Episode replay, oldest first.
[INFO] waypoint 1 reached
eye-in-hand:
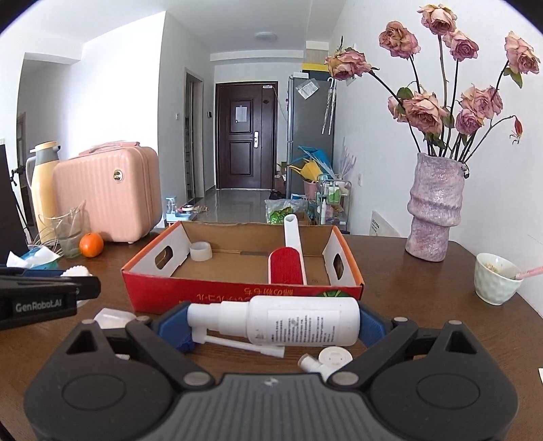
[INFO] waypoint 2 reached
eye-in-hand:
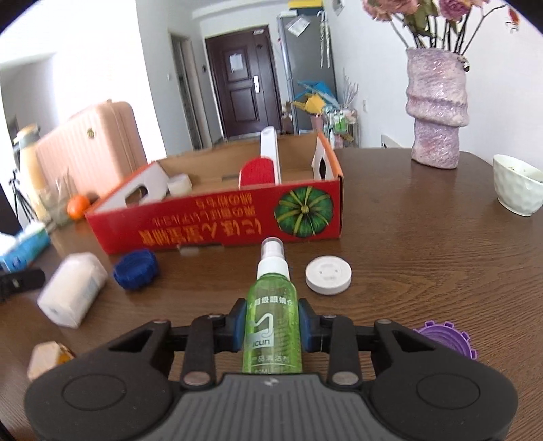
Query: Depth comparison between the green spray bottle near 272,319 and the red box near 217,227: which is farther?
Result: red box
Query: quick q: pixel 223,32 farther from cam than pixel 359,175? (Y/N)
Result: Y
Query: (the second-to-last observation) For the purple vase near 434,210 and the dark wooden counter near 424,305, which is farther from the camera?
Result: purple vase
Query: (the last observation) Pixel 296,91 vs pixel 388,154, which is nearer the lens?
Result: pixel 388,154
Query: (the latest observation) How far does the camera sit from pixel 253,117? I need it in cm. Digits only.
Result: 430.3
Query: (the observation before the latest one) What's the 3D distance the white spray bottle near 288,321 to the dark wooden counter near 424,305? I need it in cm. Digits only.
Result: 35.7
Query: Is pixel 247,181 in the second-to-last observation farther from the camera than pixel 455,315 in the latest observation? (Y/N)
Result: Y
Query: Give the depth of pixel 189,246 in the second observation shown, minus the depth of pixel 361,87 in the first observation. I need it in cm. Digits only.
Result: -129.8
